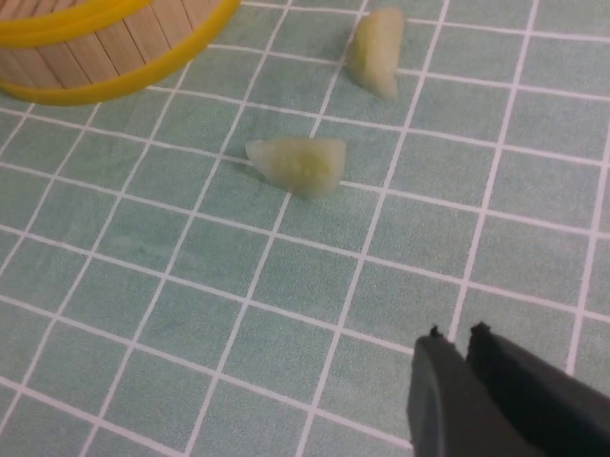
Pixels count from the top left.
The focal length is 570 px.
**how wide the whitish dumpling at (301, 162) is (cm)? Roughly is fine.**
3 centimeters

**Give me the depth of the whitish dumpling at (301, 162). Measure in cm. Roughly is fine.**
30 centimeters

